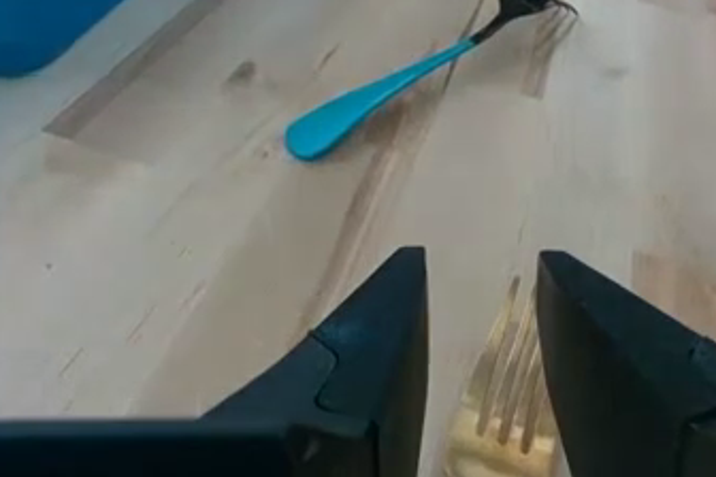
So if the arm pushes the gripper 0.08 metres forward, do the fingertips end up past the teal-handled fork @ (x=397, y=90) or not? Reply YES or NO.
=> NO.
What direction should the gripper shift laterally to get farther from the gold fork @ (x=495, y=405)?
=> Left.
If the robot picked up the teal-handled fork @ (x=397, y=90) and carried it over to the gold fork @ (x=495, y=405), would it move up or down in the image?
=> Down.
